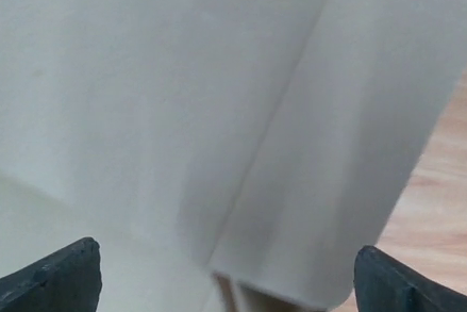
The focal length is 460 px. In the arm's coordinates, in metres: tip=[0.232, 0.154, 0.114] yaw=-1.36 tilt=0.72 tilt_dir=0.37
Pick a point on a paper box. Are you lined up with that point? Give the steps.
Paper box: at (171, 100)
Going straight down, the gripper lands at: (241, 226)
Error right in the image ≈ -0.028 m
Error up in the image ≈ 0.049 m
Image right, in the arm's axes = (cos(yaw), sin(yaw)) = (cos(-1.36), sin(-1.36)) = (0.209, -0.978)
Image up, in the arm's axes = (-sin(yaw), cos(yaw)) = (0.978, 0.209)
Move = error right × image right + error up × image up = -0.028 × (0.209, -0.978) + 0.049 × (0.978, 0.209) = (0.042, 0.038) m
Goal = tip + move = (0.232, 0.154) + (0.042, 0.038) = (0.274, 0.192) m
Distance to move = √(0.042² + 0.038²) = 0.057 m
Lined up (within 0.02 m)? 0.057 ≥ 0.02, so no
